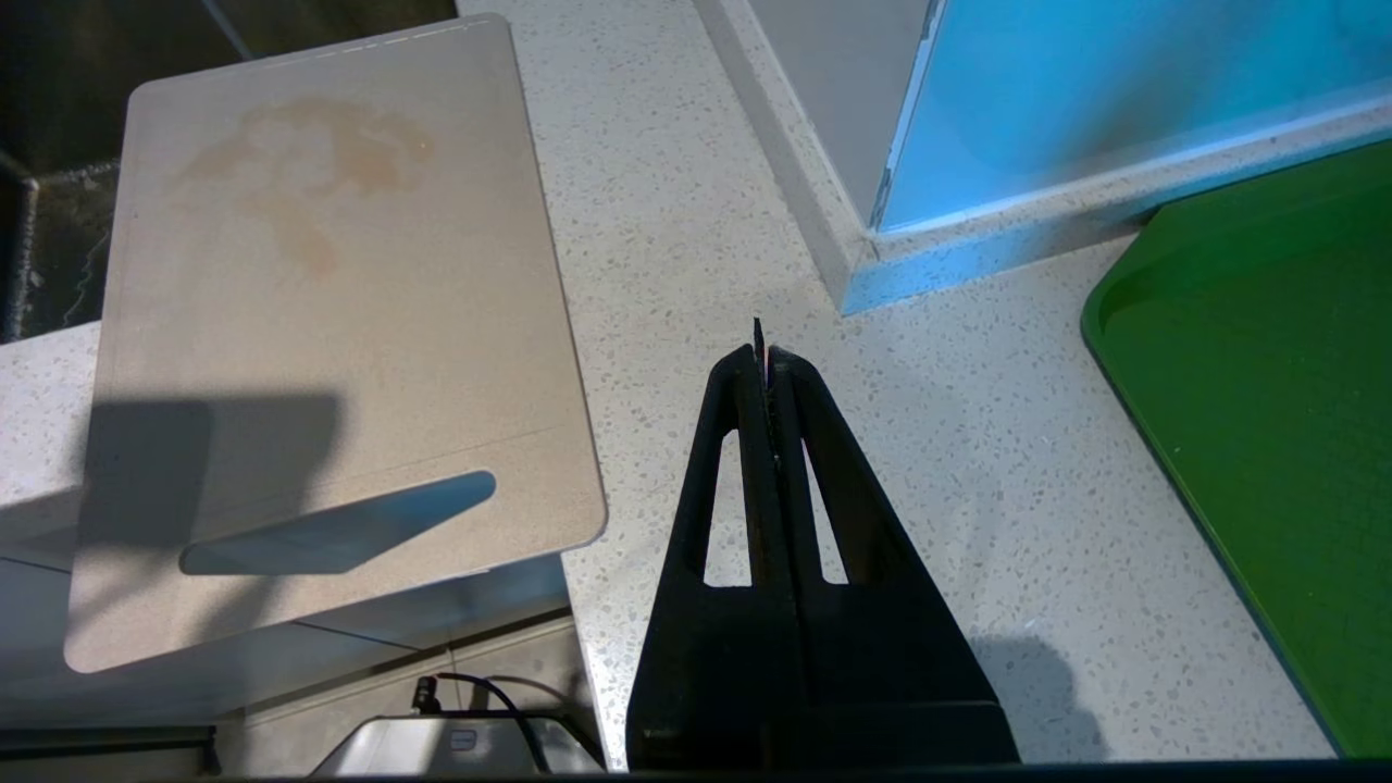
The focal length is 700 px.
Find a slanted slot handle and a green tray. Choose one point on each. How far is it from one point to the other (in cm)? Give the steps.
Slanted slot handle: at (337, 526), depth ≈ 34.5 cm
Green tray: at (1271, 414), depth ≈ 34.6 cm
Difference across the image ≈ 47.0 cm
Depth difference = 34.6 − 34.5 = 0.1 cm
Straight-line distance = √(difference across the image² + depth difference²) = √(47.0² + 0.1²) = 47.0 cm
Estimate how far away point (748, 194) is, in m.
0.414
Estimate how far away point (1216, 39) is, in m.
0.283
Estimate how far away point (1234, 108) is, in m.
0.332
